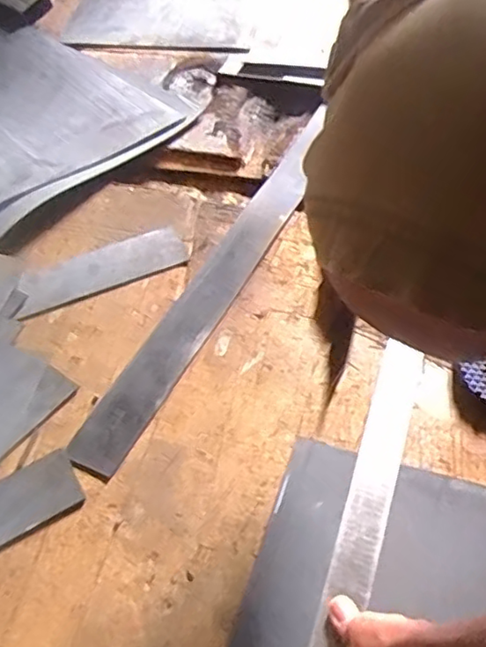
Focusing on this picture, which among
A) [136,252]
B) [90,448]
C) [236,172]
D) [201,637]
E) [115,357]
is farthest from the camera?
[236,172]

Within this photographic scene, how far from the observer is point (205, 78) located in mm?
829

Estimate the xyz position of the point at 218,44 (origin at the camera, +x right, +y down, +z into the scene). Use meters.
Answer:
(-0.035, -0.400, 0.870)

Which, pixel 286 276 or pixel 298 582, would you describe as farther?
pixel 286 276

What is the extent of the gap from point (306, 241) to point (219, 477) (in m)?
0.270

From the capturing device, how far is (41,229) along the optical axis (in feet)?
2.120

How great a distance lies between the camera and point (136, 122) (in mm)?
755

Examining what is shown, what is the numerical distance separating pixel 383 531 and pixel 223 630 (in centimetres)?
13.3

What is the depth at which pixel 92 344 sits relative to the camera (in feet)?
1.882

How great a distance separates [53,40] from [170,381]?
635 millimetres

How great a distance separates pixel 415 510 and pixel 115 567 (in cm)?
22.5

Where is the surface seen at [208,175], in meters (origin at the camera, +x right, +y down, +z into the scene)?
(-0.042, -0.177, 0.733)

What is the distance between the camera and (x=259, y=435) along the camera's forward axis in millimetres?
515

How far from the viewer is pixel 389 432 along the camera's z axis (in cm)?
50.9

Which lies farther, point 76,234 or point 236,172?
point 236,172

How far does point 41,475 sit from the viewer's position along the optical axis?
0.496 meters

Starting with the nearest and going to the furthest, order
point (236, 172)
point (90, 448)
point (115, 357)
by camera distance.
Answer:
point (90, 448), point (115, 357), point (236, 172)

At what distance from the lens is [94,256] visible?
0.634 metres

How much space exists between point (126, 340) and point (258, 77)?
432 mm

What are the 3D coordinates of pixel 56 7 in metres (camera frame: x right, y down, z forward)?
(-0.289, -0.490, 0.946)

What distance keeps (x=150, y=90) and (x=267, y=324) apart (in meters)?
0.414

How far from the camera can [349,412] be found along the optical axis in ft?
1.721
